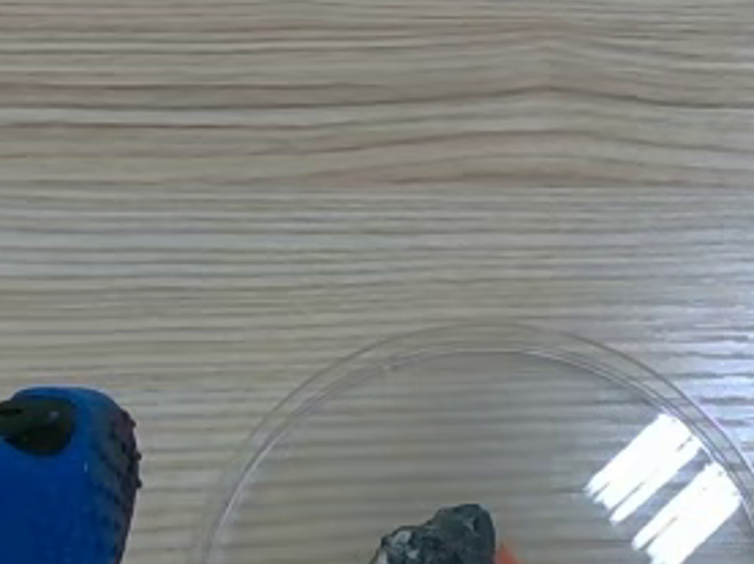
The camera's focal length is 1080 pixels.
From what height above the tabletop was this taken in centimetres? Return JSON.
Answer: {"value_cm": 17.5}
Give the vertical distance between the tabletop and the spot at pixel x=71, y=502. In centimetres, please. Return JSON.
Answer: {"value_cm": 7.7}
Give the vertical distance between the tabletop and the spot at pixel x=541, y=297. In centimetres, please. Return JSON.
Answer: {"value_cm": 0.0}
